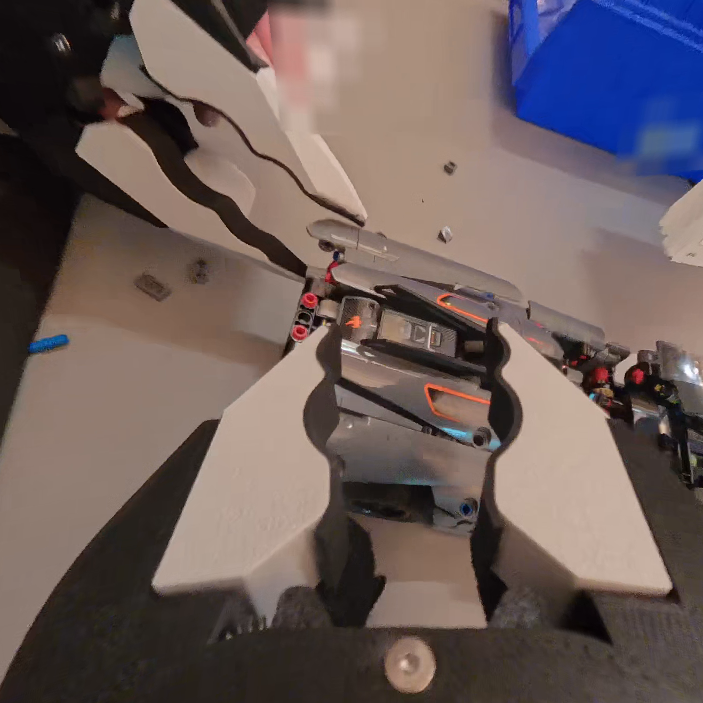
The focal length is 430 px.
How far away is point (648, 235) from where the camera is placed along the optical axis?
0.35 m

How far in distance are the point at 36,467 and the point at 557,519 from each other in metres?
0.21

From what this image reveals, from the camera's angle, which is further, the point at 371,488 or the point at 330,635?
the point at 371,488

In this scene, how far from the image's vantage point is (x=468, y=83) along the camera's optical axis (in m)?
0.40

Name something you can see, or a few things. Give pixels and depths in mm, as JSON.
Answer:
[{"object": "bench", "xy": [456, 87], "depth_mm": 390}, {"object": "blue bin", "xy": [623, 38], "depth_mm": 304}, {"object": "lego car", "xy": [417, 386], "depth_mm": 162}]

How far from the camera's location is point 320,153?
0.586 feet

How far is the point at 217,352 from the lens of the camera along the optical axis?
238mm

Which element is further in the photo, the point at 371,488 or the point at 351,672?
the point at 371,488

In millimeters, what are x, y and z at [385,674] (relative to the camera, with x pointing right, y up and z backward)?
(4, -37, -47)

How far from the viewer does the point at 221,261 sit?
264 mm

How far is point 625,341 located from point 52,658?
333mm

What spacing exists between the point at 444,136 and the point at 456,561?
1.055 feet

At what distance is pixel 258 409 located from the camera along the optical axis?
97 millimetres

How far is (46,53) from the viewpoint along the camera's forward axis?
0.17 m

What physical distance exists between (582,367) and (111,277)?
25.6 cm

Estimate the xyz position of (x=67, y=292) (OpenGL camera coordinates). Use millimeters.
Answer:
(-138, 28, -241)

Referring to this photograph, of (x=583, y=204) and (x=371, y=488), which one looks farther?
(x=583, y=204)

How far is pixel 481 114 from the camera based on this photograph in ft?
1.24
